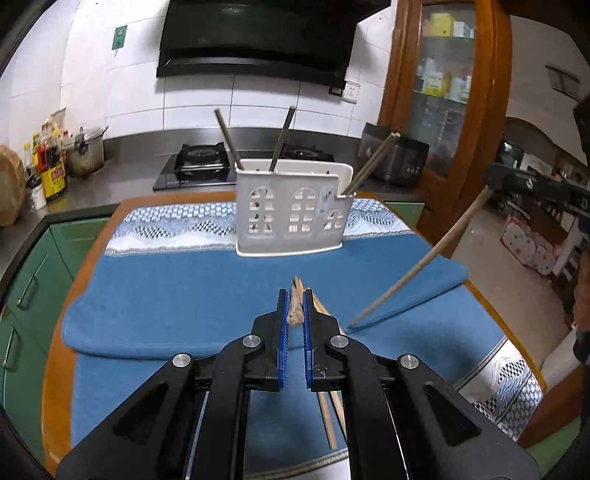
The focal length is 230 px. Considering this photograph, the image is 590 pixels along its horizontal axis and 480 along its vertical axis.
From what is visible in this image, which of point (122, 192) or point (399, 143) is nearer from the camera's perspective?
point (122, 192)

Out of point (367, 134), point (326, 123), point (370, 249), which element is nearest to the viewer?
point (370, 249)

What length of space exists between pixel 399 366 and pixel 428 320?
0.31 m

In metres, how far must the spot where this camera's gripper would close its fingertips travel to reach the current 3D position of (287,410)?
0.15

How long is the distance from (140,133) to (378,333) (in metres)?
1.17

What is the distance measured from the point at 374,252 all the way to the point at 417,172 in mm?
691

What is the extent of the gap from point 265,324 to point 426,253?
0.46 m

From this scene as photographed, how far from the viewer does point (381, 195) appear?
32.27 inches

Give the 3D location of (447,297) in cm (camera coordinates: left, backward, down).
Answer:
(-27.9, -34.6, 10.9)

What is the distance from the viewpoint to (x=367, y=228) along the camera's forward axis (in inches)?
19.46

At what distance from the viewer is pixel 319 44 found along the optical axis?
766 mm

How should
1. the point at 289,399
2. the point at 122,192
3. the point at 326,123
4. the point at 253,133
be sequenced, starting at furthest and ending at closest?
the point at 326,123 → the point at 253,133 → the point at 122,192 → the point at 289,399

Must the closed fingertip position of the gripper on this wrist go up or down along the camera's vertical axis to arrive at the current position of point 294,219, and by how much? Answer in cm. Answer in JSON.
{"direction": "up", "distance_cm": 6.4}

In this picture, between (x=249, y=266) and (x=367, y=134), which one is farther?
(x=367, y=134)

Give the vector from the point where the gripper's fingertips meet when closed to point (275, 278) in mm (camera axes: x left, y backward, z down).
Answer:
(32, -202, 23)

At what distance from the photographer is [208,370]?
0.07 meters

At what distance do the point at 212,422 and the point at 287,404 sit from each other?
191 mm

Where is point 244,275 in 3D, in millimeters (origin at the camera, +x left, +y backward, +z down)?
(78, -329, 54)

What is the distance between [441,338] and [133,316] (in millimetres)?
433

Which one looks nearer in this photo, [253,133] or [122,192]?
[122,192]

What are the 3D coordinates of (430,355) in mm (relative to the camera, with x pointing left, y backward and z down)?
(-186, -247, 163)

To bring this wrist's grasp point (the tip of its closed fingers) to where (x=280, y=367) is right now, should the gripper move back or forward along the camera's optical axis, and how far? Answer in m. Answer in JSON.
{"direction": "back", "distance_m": 0.060}

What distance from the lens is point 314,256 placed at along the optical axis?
0.39 m

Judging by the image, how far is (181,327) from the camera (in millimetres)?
229

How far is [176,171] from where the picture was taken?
0.70 metres

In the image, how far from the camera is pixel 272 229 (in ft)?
1.14

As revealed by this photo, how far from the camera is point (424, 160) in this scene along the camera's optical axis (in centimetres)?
86.8
